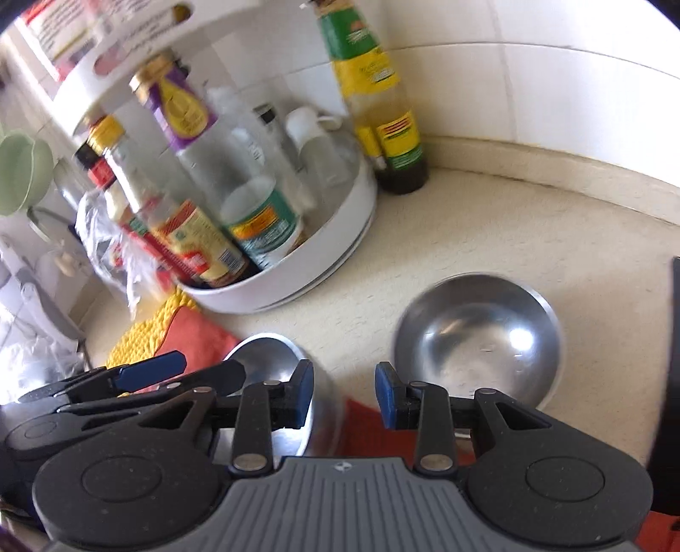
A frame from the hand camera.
Between the point at [506, 402] and the point at [349, 133], the greater distance from the camera belongs to the point at [349, 133].
A string stretched from the point at [72, 305] to the point at [506, 402] would measure 863 millimetres.
Weighing the point at [576, 168] against the point at [306, 119] for camera distance, the nearer is the point at [576, 168].
The distance between the lens and the point at [72, 305] is 568 millimetres.
The distance between the lens and the point at [601, 246] is 231 millimetres.
Straight-line distance, the point at [576, 168] to the point at [176, 106]: 379 millimetres.
